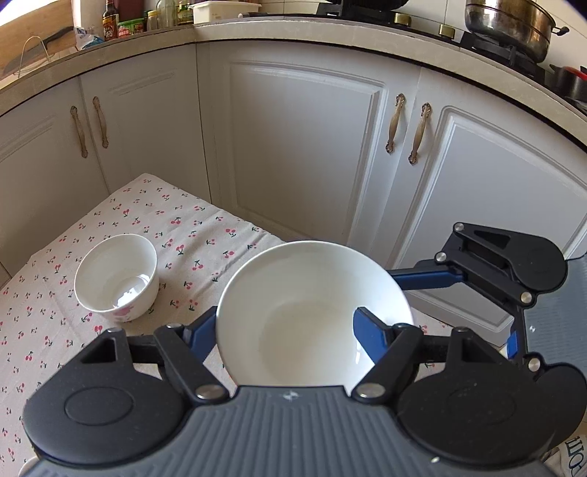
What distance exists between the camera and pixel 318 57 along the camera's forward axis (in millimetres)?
508

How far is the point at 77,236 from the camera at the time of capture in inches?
13.81

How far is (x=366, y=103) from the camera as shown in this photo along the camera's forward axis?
533 millimetres

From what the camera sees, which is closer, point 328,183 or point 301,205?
point 328,183

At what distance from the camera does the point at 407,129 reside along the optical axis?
0.51 meters

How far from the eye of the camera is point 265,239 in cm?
36.9

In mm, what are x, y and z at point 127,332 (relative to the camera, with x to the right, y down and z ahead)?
(-184, 97, 259)

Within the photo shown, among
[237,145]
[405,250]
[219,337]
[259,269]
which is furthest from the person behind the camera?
[237,145]

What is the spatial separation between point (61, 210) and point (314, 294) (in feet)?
2.32

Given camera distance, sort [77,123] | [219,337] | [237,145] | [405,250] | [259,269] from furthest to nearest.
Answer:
1. [237,145]
2. [405,250]
3. [77,123]
4. [259,269]
5. [219,337]

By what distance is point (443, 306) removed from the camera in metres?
0.76

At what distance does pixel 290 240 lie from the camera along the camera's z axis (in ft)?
3.16

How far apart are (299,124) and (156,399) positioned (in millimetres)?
703

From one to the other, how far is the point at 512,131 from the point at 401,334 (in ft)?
1.79

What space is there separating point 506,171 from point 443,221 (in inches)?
8.05

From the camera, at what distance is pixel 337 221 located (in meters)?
0.80

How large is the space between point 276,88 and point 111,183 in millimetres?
516

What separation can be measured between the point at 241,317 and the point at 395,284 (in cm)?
9.1

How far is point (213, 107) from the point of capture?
30.07 inches

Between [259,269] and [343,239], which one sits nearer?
[259,269]

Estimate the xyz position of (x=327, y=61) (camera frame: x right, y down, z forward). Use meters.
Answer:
(0.081, -0.414, 0.506)

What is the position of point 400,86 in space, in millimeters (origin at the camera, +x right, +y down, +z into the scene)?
(226, -331, 460)

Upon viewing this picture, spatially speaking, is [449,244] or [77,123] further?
[77,123]
